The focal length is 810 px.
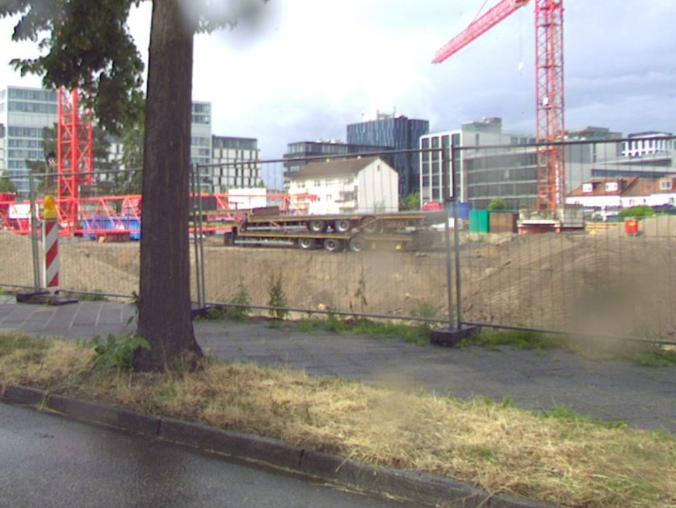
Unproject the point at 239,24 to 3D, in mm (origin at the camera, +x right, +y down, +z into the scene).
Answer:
(-1005, -2286, 8139)

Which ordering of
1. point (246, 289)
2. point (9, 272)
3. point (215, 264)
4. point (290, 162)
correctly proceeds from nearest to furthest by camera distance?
point (290, 162), point (246, 289), point (9, 272), point (215, 264)

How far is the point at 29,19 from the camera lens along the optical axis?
7.64 meters

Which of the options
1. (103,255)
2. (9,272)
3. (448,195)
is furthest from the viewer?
(103,255)

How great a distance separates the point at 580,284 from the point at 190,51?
25653 mm

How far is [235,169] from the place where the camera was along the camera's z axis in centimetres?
1007

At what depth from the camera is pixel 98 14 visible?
24.9 feet

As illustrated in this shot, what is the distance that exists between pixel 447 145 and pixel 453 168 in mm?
245

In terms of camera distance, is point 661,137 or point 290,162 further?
point 290,162

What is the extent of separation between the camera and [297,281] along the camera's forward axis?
37.4m

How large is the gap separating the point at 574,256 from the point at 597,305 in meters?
3.01

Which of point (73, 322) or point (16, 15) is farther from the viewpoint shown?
point (73, 322)

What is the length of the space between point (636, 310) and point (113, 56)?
77.5ft

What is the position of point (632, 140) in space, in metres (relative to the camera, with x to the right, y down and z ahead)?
(2.52, -0.99, 7.67)

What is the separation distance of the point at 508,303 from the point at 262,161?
73.6 ft

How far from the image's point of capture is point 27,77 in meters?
8.41

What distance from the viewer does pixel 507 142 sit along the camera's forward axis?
835 cm

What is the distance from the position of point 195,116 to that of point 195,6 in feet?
2.94

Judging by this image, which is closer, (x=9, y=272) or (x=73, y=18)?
(x=73, y=18)

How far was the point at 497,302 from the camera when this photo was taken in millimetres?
31359

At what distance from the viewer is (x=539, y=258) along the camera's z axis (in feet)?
107

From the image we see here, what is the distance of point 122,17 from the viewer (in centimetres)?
872

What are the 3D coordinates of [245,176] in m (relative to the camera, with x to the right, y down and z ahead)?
(-1.17, -0.94, 10.13)
